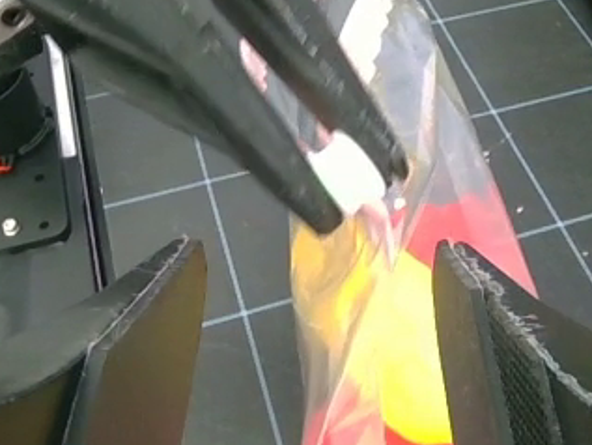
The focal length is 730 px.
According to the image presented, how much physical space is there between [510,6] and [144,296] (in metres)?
0.56

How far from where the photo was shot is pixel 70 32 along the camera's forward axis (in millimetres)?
151

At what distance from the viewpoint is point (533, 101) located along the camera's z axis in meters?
0.54

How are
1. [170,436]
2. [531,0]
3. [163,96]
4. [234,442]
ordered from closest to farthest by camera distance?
[170,436]
[163,96]
[234,442]
[531,0]

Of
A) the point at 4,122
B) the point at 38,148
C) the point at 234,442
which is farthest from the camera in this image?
the point at 38,148

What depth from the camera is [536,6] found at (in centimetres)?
59.6

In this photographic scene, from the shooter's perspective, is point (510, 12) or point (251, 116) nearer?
point (251, 116)

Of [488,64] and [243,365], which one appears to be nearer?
[243,365]

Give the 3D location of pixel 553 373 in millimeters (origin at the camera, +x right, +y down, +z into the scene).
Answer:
(30, 17, 84)

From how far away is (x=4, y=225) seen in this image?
18.95 inches

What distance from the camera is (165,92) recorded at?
5.63 inches

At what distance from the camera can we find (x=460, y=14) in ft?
1.95

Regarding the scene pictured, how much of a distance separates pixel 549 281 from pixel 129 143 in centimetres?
30.4

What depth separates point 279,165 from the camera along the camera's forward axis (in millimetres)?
135

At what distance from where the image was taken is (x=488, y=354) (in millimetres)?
99

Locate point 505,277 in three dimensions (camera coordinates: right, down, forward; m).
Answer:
(0.036, 0.009, 0.126)

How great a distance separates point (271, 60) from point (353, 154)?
2.5cm

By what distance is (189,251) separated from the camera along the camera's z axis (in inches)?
5.26

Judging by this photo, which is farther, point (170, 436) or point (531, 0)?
point (531, 0)

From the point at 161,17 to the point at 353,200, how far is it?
4.9 centimetres

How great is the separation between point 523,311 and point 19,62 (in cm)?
40.5

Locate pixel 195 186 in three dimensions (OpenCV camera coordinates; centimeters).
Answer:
(-6.9, -2.6, 50.8)
